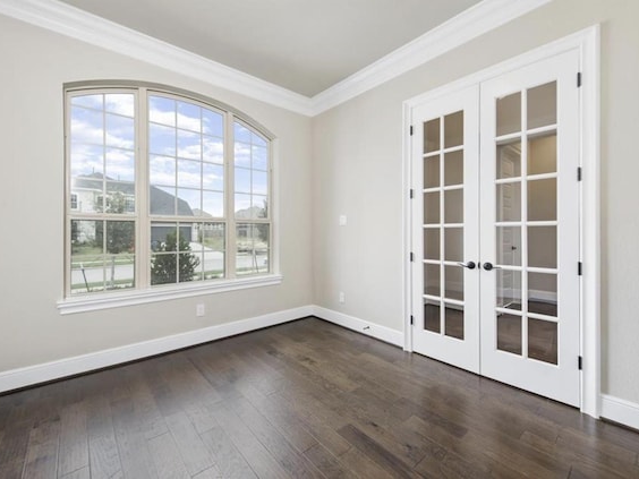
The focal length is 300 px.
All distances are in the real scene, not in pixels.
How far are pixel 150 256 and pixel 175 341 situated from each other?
0.90 meters

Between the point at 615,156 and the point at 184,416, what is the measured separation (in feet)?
10.6

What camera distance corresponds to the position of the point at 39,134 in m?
2.37

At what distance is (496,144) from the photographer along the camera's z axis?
2392 mm

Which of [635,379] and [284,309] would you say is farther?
[284,309]

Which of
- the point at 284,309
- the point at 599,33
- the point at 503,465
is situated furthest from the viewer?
the point at 284,309

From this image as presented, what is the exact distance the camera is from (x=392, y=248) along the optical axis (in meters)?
3.15

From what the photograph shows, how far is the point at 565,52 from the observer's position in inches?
79.6

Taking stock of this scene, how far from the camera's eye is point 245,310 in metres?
3.56

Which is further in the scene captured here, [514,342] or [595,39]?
[514,342]

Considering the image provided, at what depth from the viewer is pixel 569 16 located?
200 centimetres

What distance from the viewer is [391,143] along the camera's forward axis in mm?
3137

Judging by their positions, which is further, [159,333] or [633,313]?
[159,333]

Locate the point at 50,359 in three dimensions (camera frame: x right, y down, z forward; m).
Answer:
(-2.19, 0.98, 2.41)

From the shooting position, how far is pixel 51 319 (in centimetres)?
242

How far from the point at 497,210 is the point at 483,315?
2.89 feet

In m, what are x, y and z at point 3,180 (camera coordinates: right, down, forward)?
(-2.38, -0.45, 2.25)

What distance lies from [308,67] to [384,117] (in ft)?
3.30

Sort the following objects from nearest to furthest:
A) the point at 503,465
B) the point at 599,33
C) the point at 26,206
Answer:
the point at 503,465
the point at 599,33
the point at 26,206

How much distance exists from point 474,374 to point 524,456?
0.94 metres

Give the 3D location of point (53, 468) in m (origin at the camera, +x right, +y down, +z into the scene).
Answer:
(-1.37, 1.18, 1.53)

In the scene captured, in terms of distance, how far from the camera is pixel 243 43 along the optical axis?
2836 millimetres

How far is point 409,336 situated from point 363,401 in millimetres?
1048
